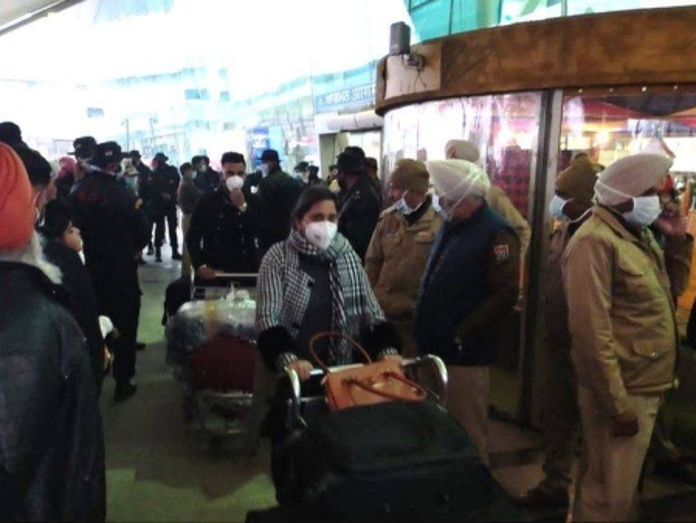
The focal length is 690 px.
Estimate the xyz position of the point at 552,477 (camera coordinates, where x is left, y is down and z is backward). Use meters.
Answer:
(-1.20, 1.27, -4.11)

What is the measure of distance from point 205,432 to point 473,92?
3365mm

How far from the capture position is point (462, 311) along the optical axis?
11.9 ft

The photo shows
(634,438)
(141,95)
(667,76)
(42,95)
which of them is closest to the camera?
(634,438)

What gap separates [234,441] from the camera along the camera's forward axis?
4.84 m

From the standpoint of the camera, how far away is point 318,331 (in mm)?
3300

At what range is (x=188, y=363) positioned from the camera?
477cm

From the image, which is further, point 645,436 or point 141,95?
point 141,95

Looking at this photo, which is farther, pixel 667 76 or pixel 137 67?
pixel 137 67

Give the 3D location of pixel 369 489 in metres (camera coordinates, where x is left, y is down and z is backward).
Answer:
(-0.06, 0.61, -1.86)

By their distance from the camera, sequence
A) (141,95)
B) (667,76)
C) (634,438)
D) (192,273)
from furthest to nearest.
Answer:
(141,95) → (192,273) → (667,76) → (634,438)

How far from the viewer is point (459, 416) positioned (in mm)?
3832

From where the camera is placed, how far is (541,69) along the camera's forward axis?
16.9ft

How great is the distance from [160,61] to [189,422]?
1989 centimetres

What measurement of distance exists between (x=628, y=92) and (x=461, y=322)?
2.63 metres

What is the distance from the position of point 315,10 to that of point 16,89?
911 cm

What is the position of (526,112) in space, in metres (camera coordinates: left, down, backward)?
(-1.39, -1.16, -5.46)

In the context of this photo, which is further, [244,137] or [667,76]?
[244,137]

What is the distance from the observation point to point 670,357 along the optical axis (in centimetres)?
318

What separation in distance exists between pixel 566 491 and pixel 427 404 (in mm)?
2331

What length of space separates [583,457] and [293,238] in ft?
5.66

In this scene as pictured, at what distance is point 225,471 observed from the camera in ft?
14.6

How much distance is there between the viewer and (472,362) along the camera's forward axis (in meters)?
3.71
